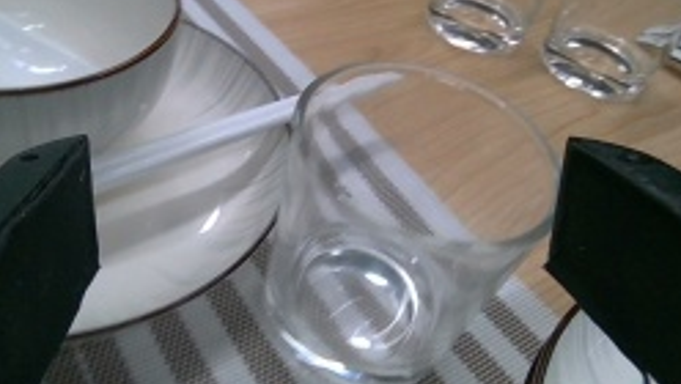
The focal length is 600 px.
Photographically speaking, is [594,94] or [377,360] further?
[594,94]

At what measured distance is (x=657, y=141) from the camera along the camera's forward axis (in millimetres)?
351

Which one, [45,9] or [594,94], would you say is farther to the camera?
[594,94]

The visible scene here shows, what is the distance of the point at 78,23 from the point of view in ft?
0.73

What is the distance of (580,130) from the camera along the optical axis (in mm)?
342

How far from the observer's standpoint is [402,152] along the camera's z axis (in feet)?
0.64

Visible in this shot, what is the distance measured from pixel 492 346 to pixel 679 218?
15.8 centimetres

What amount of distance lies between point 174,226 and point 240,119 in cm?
4.7

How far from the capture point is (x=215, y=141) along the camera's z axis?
214 mm

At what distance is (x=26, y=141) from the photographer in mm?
165

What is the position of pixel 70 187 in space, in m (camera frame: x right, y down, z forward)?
(-0.039, 0.000, 0.083)

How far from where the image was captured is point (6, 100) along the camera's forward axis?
15.1 centimetres

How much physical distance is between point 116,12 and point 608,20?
10.21 inches

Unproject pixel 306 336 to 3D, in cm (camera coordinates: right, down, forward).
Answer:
(-1.1, 4.4, 18.6)

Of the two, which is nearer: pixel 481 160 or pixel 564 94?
pixel 481 160

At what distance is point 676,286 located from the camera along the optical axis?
0.08 meters

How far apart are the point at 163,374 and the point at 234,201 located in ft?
0.23
